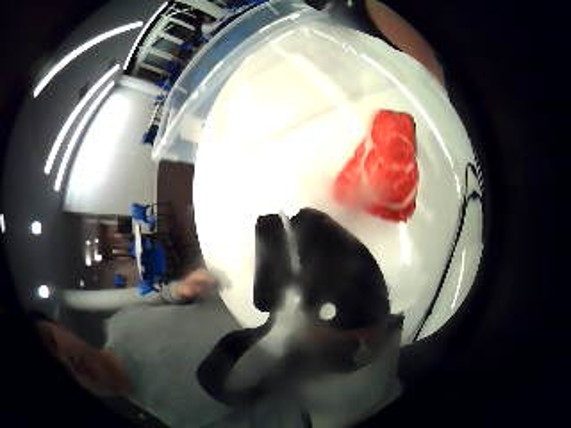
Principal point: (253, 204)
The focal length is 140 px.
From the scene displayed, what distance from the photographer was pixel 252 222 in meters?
0.288
